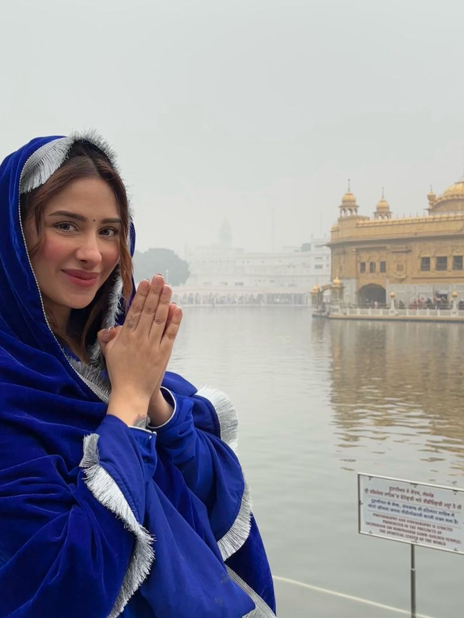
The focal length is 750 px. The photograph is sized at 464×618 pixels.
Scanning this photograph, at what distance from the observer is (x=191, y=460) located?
1074 mm

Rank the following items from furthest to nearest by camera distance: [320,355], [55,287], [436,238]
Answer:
1. [436,238]
2. [320,355]
3. [55,287]

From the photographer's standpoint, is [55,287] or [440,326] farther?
[440,326]

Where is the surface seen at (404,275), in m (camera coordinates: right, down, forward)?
(8.64, -1.69, 37.59)

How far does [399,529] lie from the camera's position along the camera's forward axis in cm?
310

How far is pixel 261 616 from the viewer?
1.23 meters

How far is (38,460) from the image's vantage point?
0.89m

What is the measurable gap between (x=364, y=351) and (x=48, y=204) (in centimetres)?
1699

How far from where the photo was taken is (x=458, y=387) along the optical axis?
11.0m

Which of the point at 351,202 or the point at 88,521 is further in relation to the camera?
the point at 351,202

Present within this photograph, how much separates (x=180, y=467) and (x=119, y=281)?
0.94 feet

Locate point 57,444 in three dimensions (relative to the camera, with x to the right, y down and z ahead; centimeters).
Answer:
(-21, 17, 94)

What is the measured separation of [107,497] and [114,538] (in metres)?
0.05

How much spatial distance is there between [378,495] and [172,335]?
7.72 ft

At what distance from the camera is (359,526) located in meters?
3.14

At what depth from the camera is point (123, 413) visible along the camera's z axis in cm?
97

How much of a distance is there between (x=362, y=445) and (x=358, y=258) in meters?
33.4

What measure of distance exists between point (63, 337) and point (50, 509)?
0.94 ft

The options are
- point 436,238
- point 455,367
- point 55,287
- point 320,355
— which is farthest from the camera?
point 436,238

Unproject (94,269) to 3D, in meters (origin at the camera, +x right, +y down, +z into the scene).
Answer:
(-0.19, -0.05, 1.04)

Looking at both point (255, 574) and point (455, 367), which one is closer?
point (255, 574)

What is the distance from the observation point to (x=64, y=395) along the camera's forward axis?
990 millimetres

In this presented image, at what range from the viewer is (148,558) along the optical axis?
929mm
